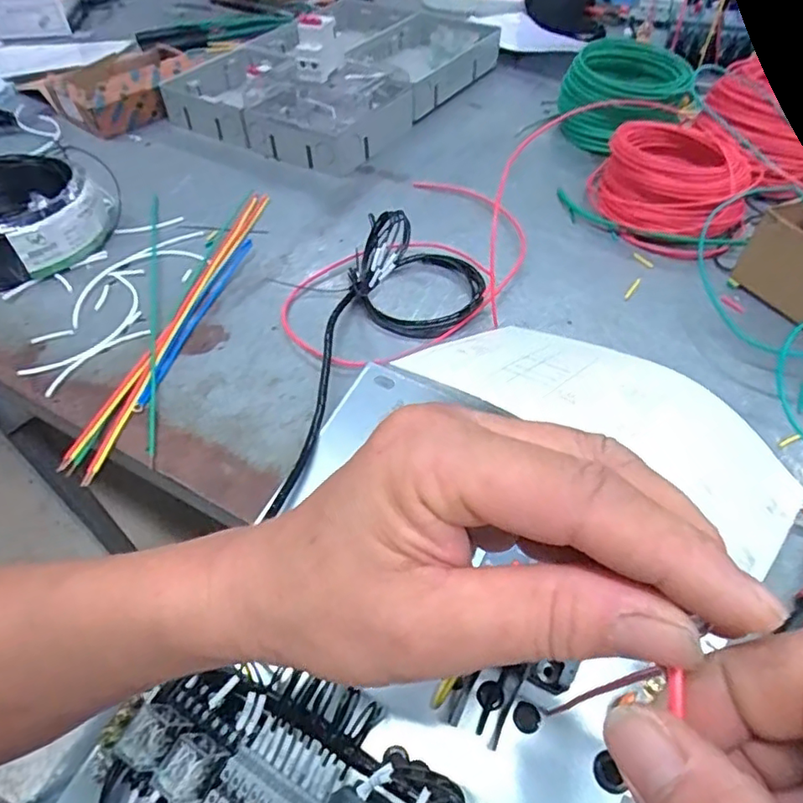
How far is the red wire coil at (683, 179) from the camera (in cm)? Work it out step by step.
Endpoints: (586, 183), (745, 203)
Physical size ~ 20.6 cm
Apparent size = sqrt((745 - 586)**2 + (203 - 183)**2) = 160 px
Focal length ~ 580 px
Distance = focal length * physical size / apparent size = 580 * 20.6 / 160 = 74.7 cm
